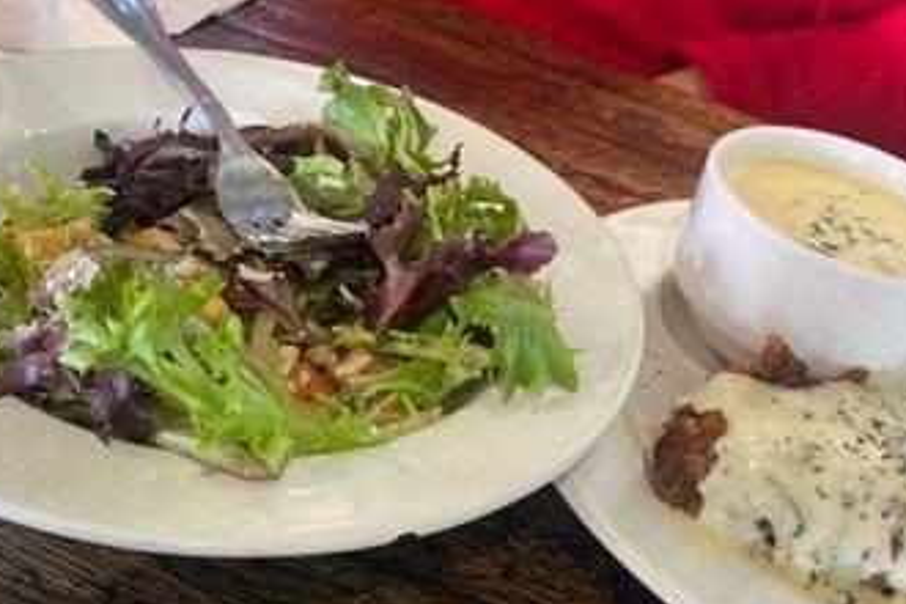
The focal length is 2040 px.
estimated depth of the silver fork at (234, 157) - 0.67 metres
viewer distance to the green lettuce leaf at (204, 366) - 0.59 metres
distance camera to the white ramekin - 0.67 metres
